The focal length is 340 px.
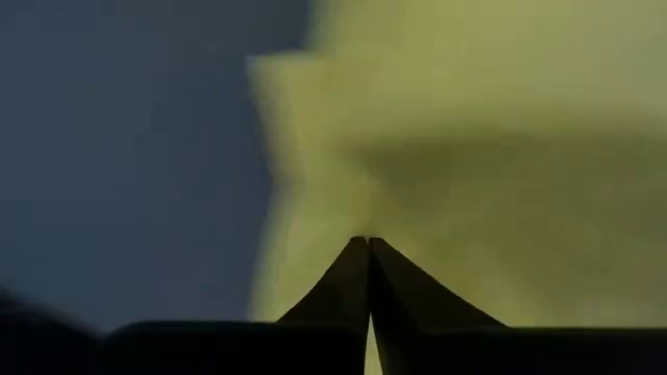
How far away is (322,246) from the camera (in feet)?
0.47

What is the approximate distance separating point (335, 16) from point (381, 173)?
0.05 meters

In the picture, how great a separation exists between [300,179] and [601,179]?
101 millimetres

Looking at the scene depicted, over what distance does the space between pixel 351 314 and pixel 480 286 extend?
0.09 metres

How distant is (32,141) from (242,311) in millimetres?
127

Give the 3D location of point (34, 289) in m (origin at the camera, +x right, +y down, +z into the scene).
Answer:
(-0.191, 0.063, 0.213)

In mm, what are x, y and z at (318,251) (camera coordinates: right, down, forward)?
(-7, 27, 146)

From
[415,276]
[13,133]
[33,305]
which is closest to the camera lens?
[415,276]

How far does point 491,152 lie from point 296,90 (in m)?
0.07

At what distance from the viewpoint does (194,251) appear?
0.16 m

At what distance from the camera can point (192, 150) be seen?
13.7cm

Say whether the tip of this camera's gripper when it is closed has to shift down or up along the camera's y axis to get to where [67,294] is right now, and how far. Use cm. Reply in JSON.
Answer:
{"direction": "down", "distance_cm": 4.7}

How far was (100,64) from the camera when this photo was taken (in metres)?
0.13

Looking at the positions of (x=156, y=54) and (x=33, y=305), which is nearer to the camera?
(x=156, y=54)

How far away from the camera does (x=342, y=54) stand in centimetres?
10.8

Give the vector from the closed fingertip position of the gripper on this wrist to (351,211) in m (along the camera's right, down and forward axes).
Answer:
(-0.004, -0.010, 0.024)

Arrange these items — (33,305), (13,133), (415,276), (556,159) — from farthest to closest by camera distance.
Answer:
(33,305) > (13,133) > (556,159) > (415,276)

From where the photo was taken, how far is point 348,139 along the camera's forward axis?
12.0cm

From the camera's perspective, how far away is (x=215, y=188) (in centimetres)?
14.3

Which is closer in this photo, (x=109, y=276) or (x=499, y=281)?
(x=499, y=281)

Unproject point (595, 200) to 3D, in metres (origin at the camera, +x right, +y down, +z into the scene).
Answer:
(0.085, 0.004, 0.109)

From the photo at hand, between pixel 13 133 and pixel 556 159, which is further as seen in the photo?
pixel 13 133

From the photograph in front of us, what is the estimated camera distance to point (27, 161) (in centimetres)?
16.1

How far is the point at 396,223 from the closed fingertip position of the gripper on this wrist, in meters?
0.03

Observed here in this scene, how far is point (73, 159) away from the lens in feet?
0.51

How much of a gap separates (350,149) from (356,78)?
2.5cm

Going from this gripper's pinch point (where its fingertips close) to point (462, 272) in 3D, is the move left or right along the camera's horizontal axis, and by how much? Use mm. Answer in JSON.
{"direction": "right", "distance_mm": 39}
